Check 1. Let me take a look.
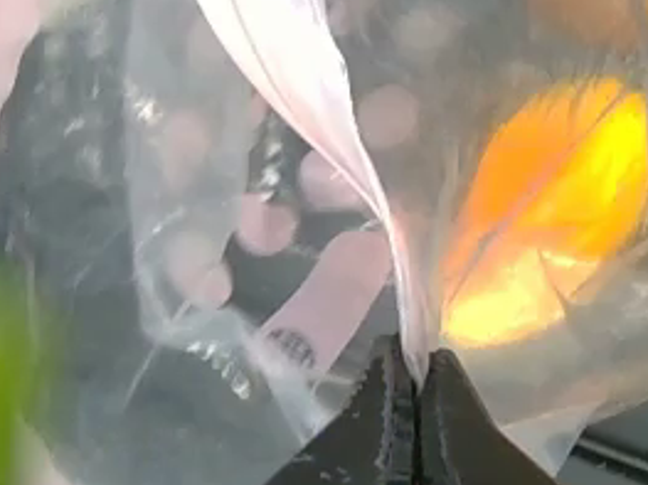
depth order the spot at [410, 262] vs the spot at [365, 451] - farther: spot at [410, 262]
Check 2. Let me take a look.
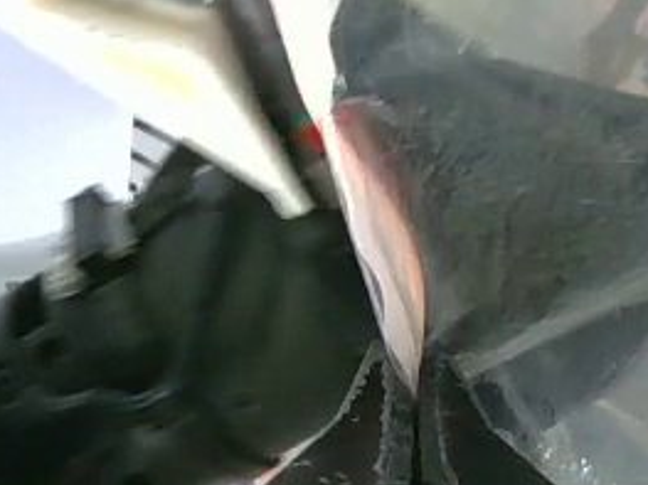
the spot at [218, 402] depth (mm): 193
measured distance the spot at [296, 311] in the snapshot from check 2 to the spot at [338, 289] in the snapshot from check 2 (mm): 9
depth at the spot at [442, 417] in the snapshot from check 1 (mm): 110
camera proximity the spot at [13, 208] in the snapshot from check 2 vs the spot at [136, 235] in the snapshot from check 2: spot at [136, 235] in the snapshot from check 2
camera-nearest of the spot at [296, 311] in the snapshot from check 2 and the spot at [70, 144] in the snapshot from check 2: spot at [296, 311] in the snapshot from check 2
